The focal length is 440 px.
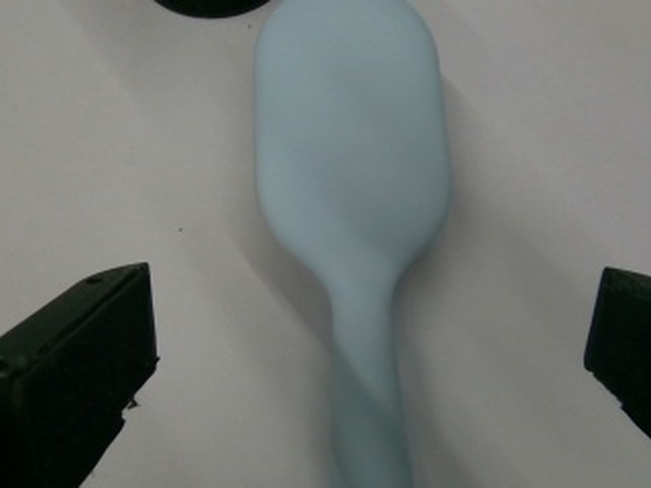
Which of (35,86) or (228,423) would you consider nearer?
(228,423)

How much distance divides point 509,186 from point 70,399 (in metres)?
0.188

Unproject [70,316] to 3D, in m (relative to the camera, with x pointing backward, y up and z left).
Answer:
(-0.068, -0.011, 0.039)

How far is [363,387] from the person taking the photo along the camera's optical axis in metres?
0.145

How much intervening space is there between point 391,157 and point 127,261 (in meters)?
0.114

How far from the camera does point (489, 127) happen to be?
21.0 centimetres

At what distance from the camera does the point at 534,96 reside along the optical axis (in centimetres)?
21.7

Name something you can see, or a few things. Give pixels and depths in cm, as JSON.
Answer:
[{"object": "hairbrush", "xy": [352, 165], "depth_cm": 15.6}]

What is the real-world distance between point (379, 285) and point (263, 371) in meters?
0.057

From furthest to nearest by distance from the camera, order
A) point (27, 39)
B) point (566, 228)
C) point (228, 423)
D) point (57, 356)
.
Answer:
point (27, 39), point (566, 228), point (228, 423), point (57, 356)

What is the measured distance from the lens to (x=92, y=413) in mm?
68

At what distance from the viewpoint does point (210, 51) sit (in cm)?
21.5

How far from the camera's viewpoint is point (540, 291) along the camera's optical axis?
0.184 metres

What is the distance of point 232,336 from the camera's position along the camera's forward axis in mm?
173

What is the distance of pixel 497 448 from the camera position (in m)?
0.162

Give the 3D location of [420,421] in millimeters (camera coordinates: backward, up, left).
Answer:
(-164, -66, -35)

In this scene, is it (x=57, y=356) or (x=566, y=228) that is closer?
(x=57, y=356)

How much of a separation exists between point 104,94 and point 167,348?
4.87 inches
